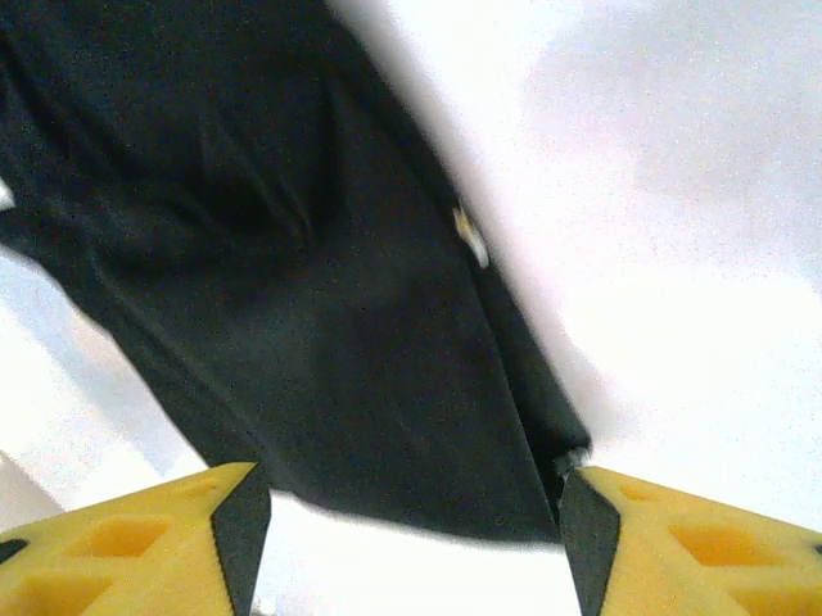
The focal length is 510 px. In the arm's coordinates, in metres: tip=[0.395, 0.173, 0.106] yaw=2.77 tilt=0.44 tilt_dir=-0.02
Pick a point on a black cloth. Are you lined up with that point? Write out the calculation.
Black cloth: at (229, 191)
Where the gripper would land: (529, 265)
Error right in the image ≈ -0.102 m
Error up in the image ≈ 0.014 m
Image right, in the arm's axes = (cos(yaw), sin(yaw)) = (cos(2.77), sin(2.77)) = (-0.932, 0.363)
Image up, in the arm's axes = (-sin(yaw), cos(yaw)) = (-0.363, -0.932)
Move = error right × image right + error up × image up = -0.102 × (-0.932, 0.363) + 0.014 × (-0.363, -0.932) = (0.090, -0.050) m
Target = tip + move = (0.395, 0.173) + (0.090, -0.050) = (0.485, 0.123) m
Distance to move = √(0.090² + (-0.050)²) = 0.103 m
Lined up (within 0.02 m)? 0.103 ≥ 0.02, so no
